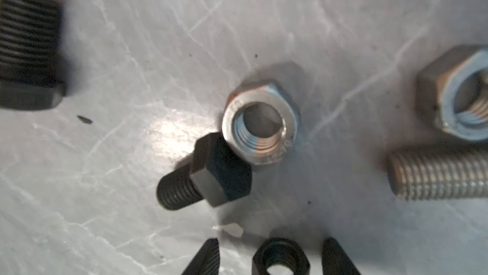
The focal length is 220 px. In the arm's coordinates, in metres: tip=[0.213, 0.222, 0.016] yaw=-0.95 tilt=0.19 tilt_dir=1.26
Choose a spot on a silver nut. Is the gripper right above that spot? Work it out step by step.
Silver nut: pixel (260, 123)
Where the gripper would land: (268, 250)
Gap right in the image ≈ -0.003 m
Gap up in the image ≈ 0.053 m
Image right, in the arm's axes = (cos(yaw), sin(yaw)) = (cos(-0.95), sin(-0.95)) = (0.582, -0.813)
Image up, in the arm's axes = (-sin(yaw), cos(yaw)) = (0.813, 0.582)
Move = gap right × image right + gap up × image up = -0.003 × (0.582, -0.813) + 0.053 × (0.813, 0.582) = (0.041, 0.033) m
Target = tip + move = (0.213, 0.222) + (0.041, 0.033) = (0.254, 0.255) m
Distance to move = √(0.041² + 0.033²) = 0.053 m
Lined up (within 0.02 m)? 0.053 ≥ 0.02, so no
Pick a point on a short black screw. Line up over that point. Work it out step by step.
Short black screw: pixel (214, 170)
Where the gripper would land: (268, 250)
Gap right in the image ≈ -0.014 m
Gap up in the image ≈ 0.044 m
Image right, in the arm's axes = (cos(yaw), sin(yaw)) = (cos(-0.95), sin(-0.95)) = (0.582, -0.813)
Image up, in the arm's axes = (-sin(yaw), cos(yaw)) = (0.813, 0.582)
Move = gap right × image right + gap up × image up = -0.014 × (0.582, -0.813) + 0.044 × (0.813, 0.582) = (0.028, 0.037) m
Target = tip + move = (0.213, 0.222) + (0.028, 0.037) = (0.241, 0.259) m
Distance to move = √(0.028² + 0.037²) = 0.046 m
Lined up already (within 0.02 m)? 0.046 ≥ 0.02, so no
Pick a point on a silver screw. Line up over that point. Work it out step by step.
Silver screw: pixel (486, 170)
Where the gripper would land: (268, 250)
Gap right in the image ≈ 0.064 m
Gap up in the image ≈ 0.045 m
Image right, in the arm's axes = (cos(yaw), sin(yaw)) = (cos(-0.95), sin(-0.95)) = (0.582, -0.813)
Image up, in the arm's axes = (-sin(yaw), cos(yaw)) = (0.813, 0.582)
Move = gap right × image right + gap up × image up = 0.064 × (0.582, -0.813) + 0.045 × (0.813, 0.582) = (0.074, -0.026) m
Target = tip + move = (0.213, 0.222) + (0.074, -0.026) = (0.287, 0.196) m
Distance to move = √(0.074² + (-0.026)²) = 0.078 m
Lined up already (within 0.02 m)? 0.078 ≥ 0.02, so no
